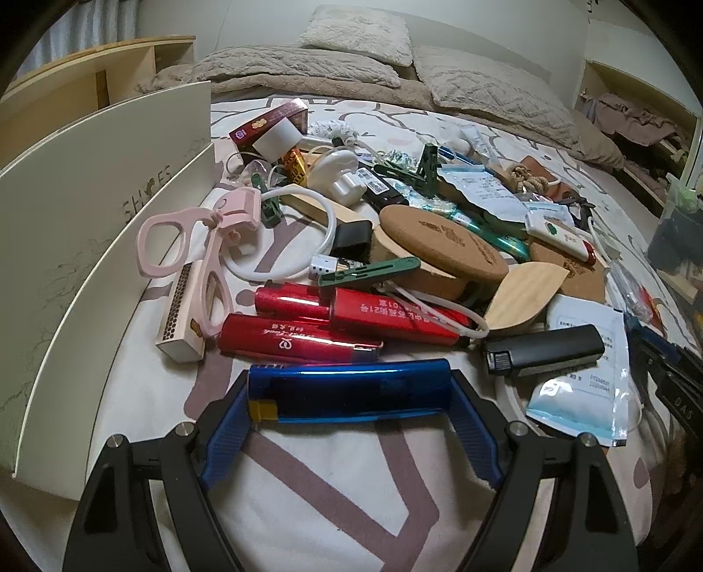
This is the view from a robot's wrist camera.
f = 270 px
| the black lighter at 545,350 / the pink eyelash curler at 240,208 distance | 0.196 m. |
| 3D distance between the bed at 334,475 and the blue lighter at 352,392 | 0.038 m. |
| the blue lighter at 352,392 depth | 0.100 m. |
| the bed at 334,475 depth value | 0.095 m. |
| the surface at 159,204 to the surface at 188,210 straight line | 0.041 m. |
| the pink eyelash curler at 240,208 distance from lens | 0.159 m. |
| the surface at 255,393 distance from viewpoint | 0.097 m. |
| the black lighter at 545,350 z-depth | 0.106 m. |
